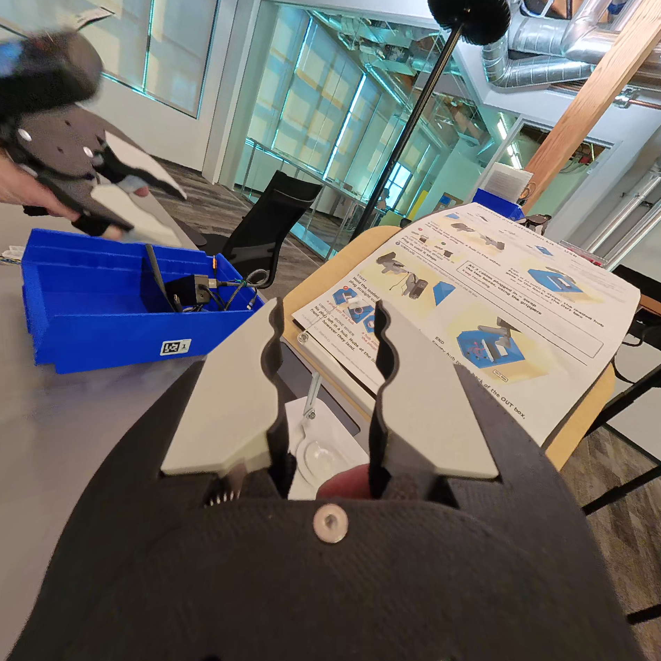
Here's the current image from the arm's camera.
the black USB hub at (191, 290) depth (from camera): 0.426 m
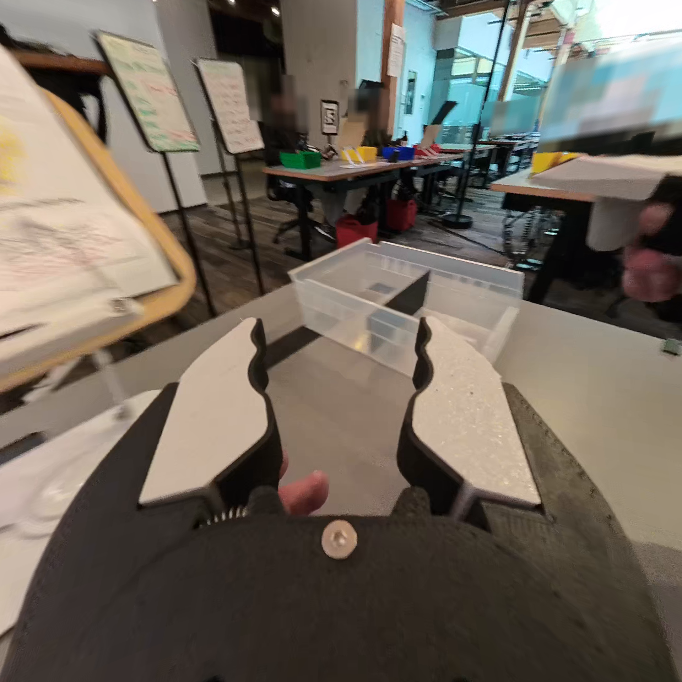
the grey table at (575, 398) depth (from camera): 0.364 m
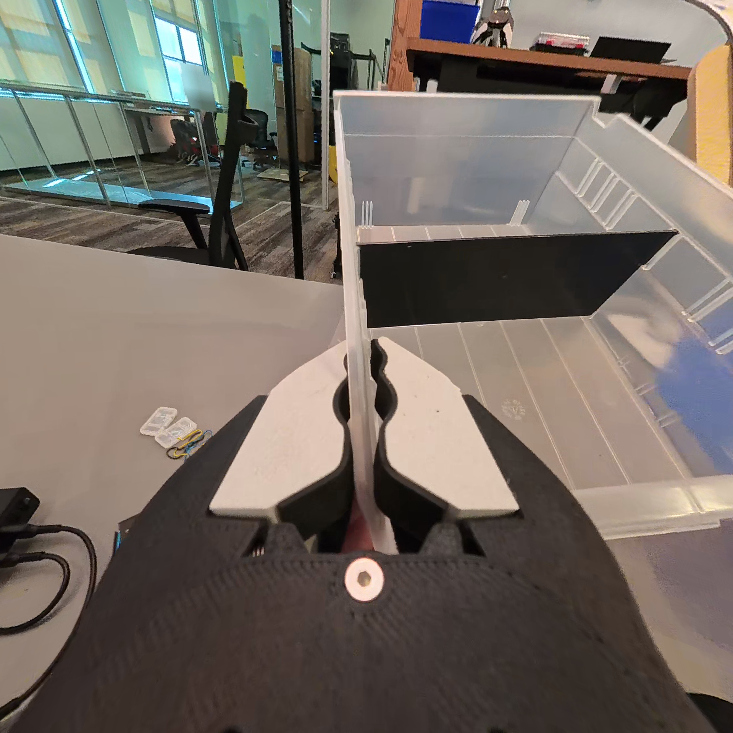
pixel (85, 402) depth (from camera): 0.350 m
